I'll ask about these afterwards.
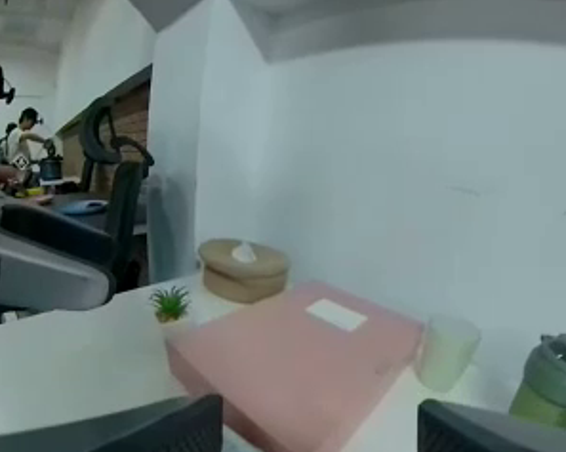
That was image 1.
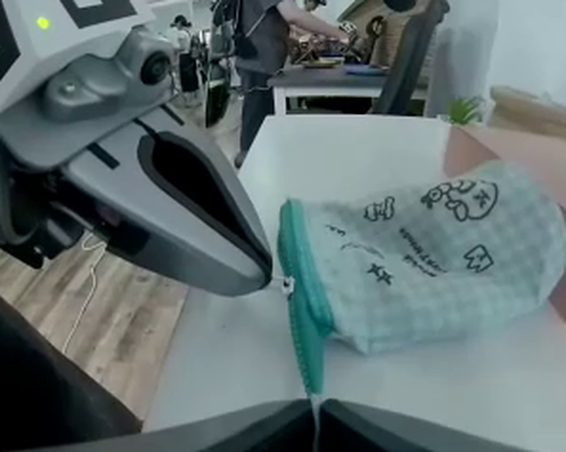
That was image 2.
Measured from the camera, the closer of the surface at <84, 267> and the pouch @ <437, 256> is the pouch @ <437, 256>.
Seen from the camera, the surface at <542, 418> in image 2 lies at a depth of 3in.
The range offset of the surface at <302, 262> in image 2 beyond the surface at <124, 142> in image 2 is 2in.
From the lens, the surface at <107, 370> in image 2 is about 36in away.
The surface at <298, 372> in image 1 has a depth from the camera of 12in.
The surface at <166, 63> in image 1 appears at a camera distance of 34in.
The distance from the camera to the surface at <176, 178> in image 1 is 33in.
